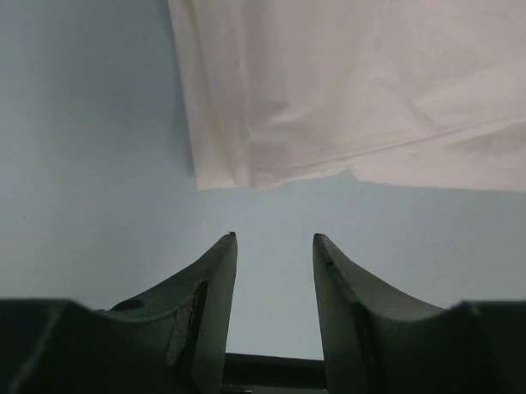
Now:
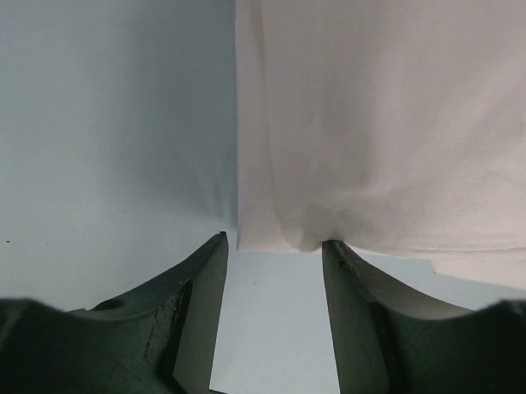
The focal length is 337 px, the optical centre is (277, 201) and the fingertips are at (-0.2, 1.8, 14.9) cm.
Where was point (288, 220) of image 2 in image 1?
[233, 159]
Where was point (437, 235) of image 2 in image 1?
[349, 142]
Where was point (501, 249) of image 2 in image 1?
[396, 144]
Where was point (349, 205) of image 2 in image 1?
[277, 131]
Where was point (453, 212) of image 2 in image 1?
[354, 120]
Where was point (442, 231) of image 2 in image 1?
[351, 139]
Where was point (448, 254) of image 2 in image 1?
[360, 156]
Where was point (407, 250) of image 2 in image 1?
[331, 161]
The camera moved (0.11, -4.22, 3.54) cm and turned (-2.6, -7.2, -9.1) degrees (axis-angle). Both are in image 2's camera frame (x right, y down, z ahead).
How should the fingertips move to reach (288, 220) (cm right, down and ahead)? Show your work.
In image 1: (233, 159)
Lens distortion: small
Corrected for the turn = (233, 159) rotated by (2.6, 7.2, 9.1) degrees = (284, 141)
Shift in y = 141 - 220 = -79 px
Pixels from centre = 141 - 201 = -60 px
Depth = (focal length * move down - pixels from centre * move ahead) / shift = (337 * (-4.22) - (-60) * 3.54) / (-79) = (-1422.14 - (-212.4)) / (-79) = -1209.74 / (-79) = 15.3 cm
Right of the camera = (x - centre x) * depth / focal length = (288 - 277) * 15.3 / 337 = 0.5 cm
Down from the camera = (y - centre y) * depth / focal length = (220 - 201) * 15.3 / 337 = 0.9 cm
From the fingertips = (right, down, depth) - fingertips = (0.5, 0.9, 15.3) - (-0.2, 1.8, 14.9) = (0.7, -0.9, 0.4) cm
If I closed now, would that point be between the fingertips? maybe
